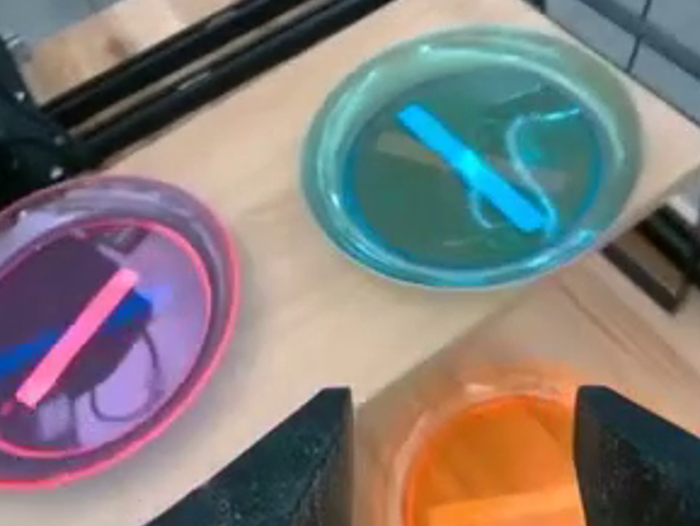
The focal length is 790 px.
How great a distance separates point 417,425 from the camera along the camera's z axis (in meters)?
0.46

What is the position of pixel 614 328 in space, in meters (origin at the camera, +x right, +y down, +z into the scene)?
(0.161, 0.040, 0.470)

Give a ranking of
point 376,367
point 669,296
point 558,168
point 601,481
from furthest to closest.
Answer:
point 669,296 → point 558,168 → point 376,367 → point 601,481

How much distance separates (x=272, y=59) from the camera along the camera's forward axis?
2.207ft

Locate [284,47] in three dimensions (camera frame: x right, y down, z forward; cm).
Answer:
(-5.3, -18.0, 67.0)

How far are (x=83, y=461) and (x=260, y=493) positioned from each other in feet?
0.87

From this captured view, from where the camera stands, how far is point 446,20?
43.1 cm

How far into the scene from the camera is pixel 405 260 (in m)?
0.35

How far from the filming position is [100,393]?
343mm

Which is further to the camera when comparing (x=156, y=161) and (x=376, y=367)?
(x=156, y=161)

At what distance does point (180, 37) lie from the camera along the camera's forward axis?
2.221 ft

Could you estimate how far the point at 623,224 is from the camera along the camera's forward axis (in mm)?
342

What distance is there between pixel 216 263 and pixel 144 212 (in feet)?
0.19

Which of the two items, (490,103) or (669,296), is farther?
(669,296)

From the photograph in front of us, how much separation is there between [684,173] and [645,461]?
29.8cm

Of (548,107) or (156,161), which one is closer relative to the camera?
(548,107)

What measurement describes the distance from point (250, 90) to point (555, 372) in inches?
9.38

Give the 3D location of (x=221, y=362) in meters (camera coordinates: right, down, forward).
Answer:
(-0.055, 0.043, 0.345)

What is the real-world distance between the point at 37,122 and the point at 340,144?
0.32 m

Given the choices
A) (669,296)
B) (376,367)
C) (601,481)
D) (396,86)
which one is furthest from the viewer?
(669,296)

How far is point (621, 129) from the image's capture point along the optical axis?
36.1 cm

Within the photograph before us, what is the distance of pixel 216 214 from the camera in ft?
1.29
